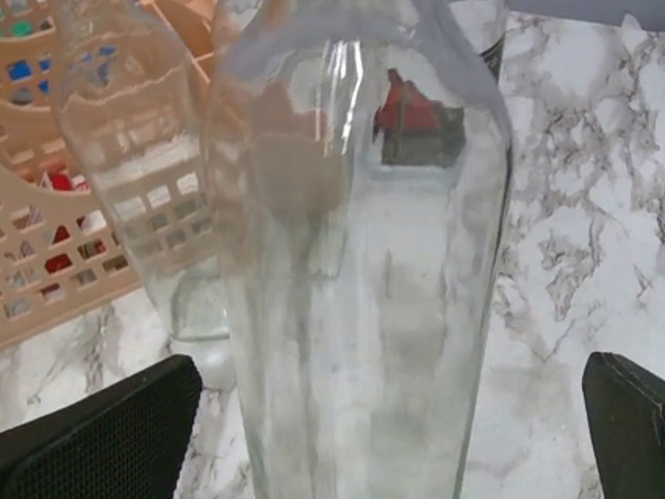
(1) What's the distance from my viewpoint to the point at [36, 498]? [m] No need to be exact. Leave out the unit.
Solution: 0.09
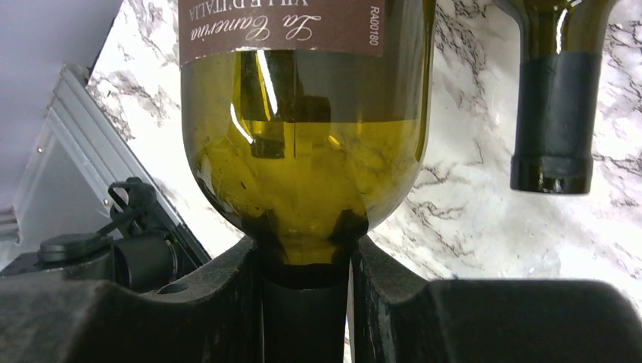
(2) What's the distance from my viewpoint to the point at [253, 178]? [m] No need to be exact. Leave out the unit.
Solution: 0.09
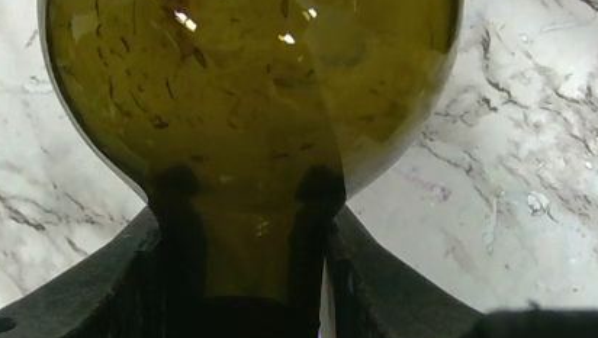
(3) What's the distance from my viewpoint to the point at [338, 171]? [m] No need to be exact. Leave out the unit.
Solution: 0.10
